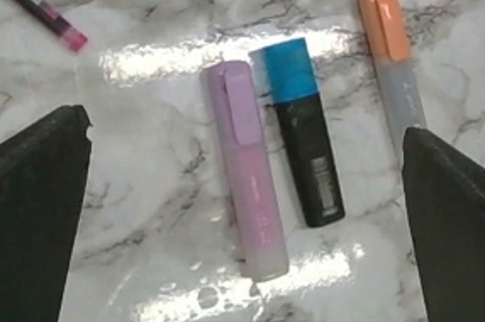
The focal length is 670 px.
Okay, and how long is the marker at (297, 105)?

About 10.3 cm.

camera to the orange cap distance pls

About 39.5 cm.

I'm about to grab the marker at (297, 105). How wide is it?

About 2.5 cm.

